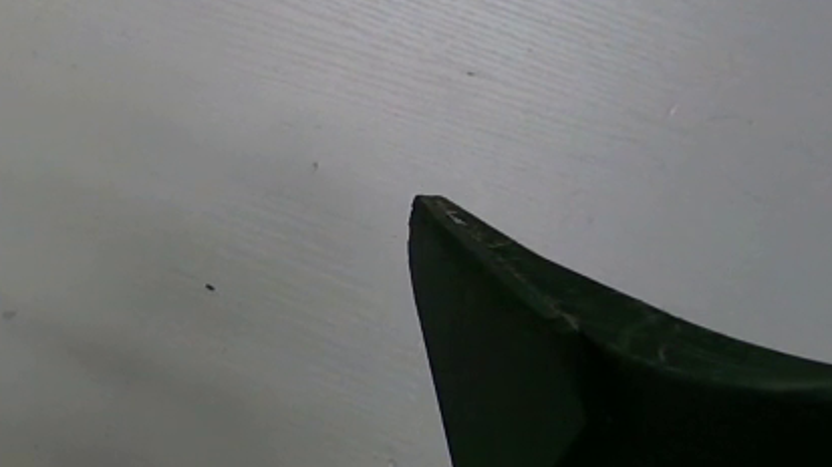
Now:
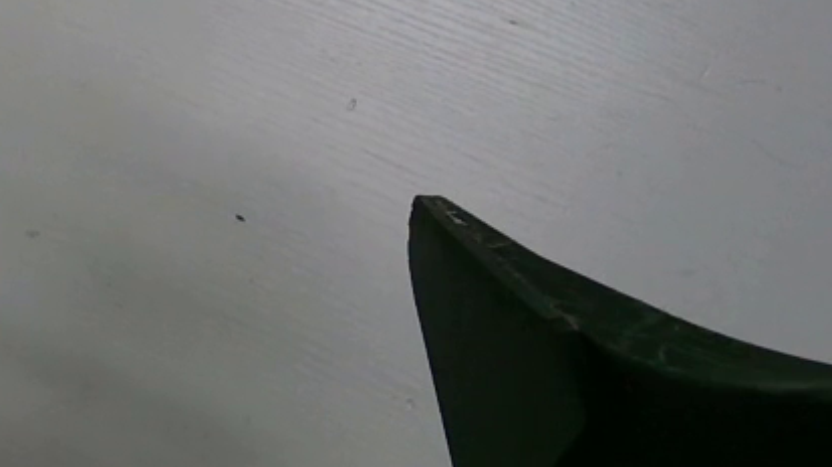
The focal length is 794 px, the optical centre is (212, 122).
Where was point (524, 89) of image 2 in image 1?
[487, 141]
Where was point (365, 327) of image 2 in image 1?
[342, 389]
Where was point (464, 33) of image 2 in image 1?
[422, 88]
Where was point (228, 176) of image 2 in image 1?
[196, 246]
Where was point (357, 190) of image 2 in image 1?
[325, 253]
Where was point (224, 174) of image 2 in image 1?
[192, 244]
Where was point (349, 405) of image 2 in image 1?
out of view
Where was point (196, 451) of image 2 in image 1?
out of view
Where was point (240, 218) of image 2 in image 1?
[210, 287]
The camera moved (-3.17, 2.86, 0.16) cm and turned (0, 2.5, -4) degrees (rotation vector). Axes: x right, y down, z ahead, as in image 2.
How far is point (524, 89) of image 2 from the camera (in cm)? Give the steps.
Match in image 1: (487, 141)
Lens distortion: small
Without the rotation = (487, 141) rotated by (0, -2.5, 4) degrees = (447, 158)
Disparity in x = 447 - 524 = -77 px
Pixels from centre = 447 - 212 = 235 px
Depth = (focal length * move right - pixels from centre * move ahead) / disparity = (794 * (-3.17) - 235 * 0.16) / (-77) = (-2516.98 - 37.6) / (-77) = -2554.58 / (-77) = 33.2 cm
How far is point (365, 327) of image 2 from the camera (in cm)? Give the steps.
Match in image 1: (342, 389)
Lens distortion: small
Without the rotation = (342, 389) rotated by (0, -2.5, 4) degrees = (288, 395)
Disparity in x = 288 - 365 = -77 px
Pixels from centre = 288 - 212 = 76 px
Depth = (focal length * move right - pixels from centre * move ahead) / disparity = (794 * (-3.17) - 76 * 0.16) / (-77) = (-2516.98 - 12.16) / (-77) = -2529.14 / (-77) = 32.8 cm
